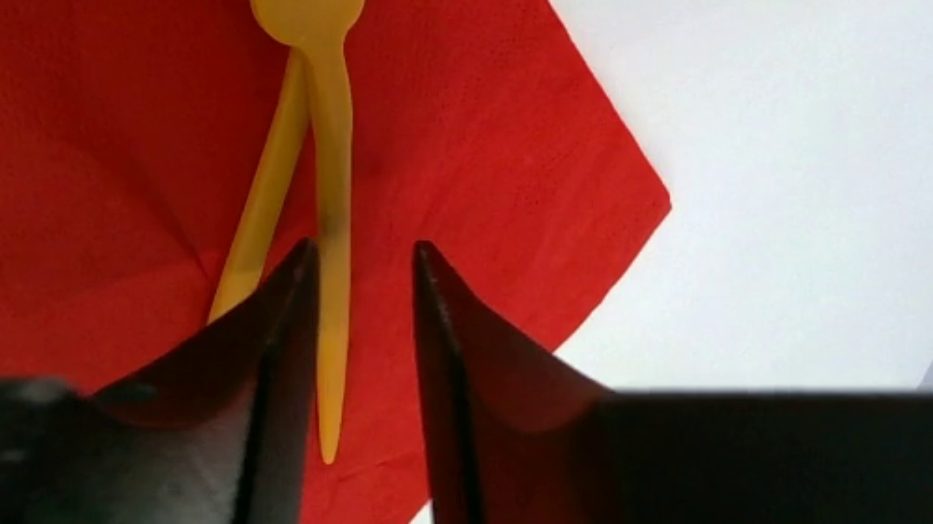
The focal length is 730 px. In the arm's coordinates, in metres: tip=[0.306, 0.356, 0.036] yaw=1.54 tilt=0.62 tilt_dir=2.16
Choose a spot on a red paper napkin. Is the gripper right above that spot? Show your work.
Red paper napkin: at (17, 200)
Spot straight below the gripper: (342, 229)
Offset right in the picture ≈ -0.059 m
Offset up in the picture ≈ 0.020 m
Picture right, in the arm's axes = (cos(yaw), sin(yaw)) = (cos(1.54), sin(1.54)) = (0.031, 1.000)
Picture up, in the arm's axes = (-sin(yaw), cos(yaw)) = (-1.000, 0.031)
Move = offset right × picture right + offset up × picture up = -0.059 × (0.031, 1.000) + 0.020 × (-1.000, 0.031) = (-0.022, -0.058) m
Target = tip + move = (0.306, 0.356) + (-0.022, -0.058) = (0.284, 0.298) m
Distance to move = √((-0.022)² + (-0.058)²) = 0.062 m
Lined up (within 0.02 m)? 0.062 ≥ 0.02, so no
